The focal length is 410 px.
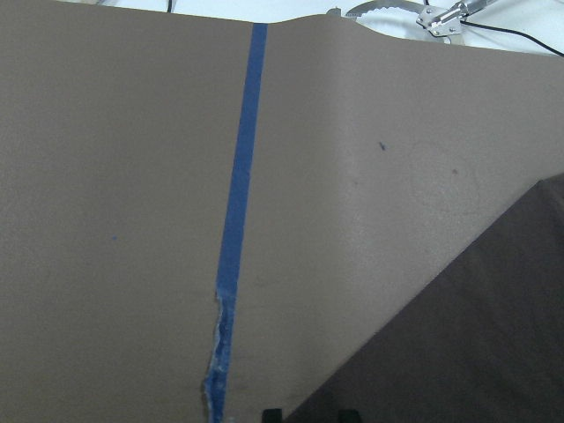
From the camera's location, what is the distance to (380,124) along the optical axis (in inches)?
9.81

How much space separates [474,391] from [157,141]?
19.9 centimetres

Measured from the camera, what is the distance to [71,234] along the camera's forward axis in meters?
0.197

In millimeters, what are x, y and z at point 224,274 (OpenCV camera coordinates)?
(-27, 28, 192)

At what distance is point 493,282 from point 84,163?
0.715 ft

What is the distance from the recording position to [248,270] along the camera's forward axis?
0.636 ft

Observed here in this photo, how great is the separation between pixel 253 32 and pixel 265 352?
21.6 centimetres

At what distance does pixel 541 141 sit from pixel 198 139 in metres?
0.209

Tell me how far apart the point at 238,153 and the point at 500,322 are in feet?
0.514

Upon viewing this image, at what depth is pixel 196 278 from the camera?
0.624ft

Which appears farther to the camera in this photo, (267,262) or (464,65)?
(464,65)

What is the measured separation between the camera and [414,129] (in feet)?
0.818

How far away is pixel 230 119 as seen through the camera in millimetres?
242

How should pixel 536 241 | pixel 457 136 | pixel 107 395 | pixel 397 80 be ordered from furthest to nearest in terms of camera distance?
1. pixel 397 80
2. pixel 457 136
3. pixel 536 241
4. pixel 107 395

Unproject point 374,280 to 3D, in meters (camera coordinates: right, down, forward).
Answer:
(0.044, 0.032, 0.196)

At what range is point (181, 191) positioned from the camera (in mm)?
214

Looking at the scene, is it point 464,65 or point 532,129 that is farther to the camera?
point 464,65

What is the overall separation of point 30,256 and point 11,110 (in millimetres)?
98

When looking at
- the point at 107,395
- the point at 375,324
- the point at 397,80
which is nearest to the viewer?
the point at 107,395

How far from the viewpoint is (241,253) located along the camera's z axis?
198 millimetres

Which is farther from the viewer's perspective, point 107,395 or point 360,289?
point 360,289

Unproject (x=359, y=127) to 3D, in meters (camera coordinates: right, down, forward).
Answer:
(0.046, -0.052, 0.247)

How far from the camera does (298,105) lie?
252 mm
